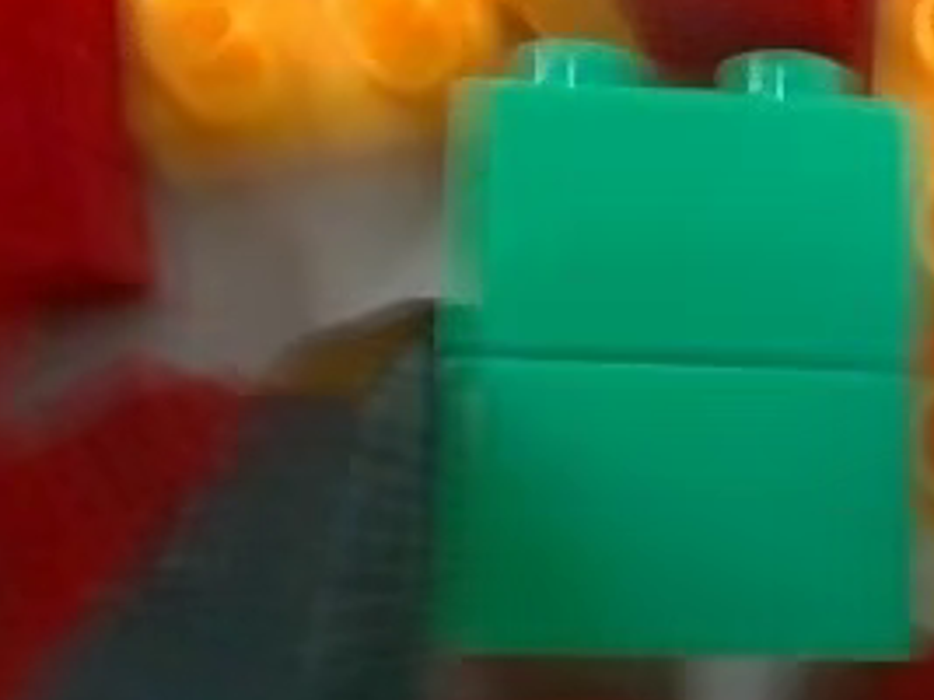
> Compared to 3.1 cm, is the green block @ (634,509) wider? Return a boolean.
false
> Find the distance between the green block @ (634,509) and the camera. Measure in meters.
0.092 m
